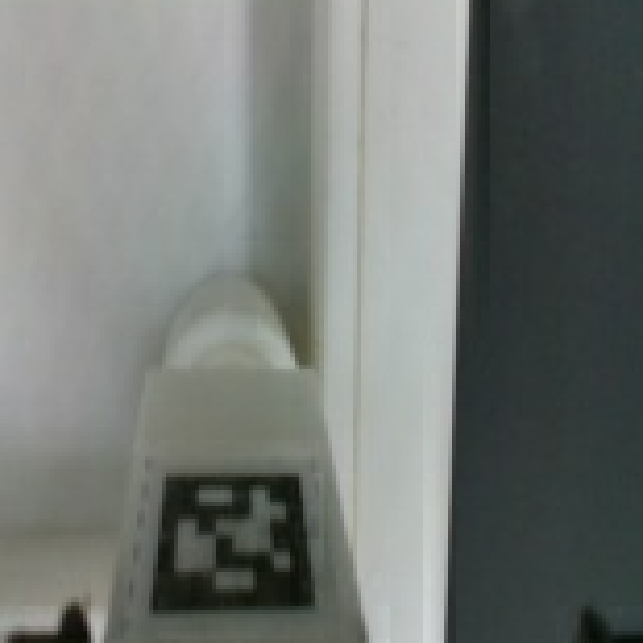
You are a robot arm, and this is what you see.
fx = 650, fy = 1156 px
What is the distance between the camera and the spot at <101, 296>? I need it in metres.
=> 0.154
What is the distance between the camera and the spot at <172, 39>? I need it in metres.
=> 0.151
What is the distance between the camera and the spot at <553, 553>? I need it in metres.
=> 0.181
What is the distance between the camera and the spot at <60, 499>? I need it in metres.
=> 0.158
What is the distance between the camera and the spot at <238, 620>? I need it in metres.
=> 0.073
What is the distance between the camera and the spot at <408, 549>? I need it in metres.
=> 0.145
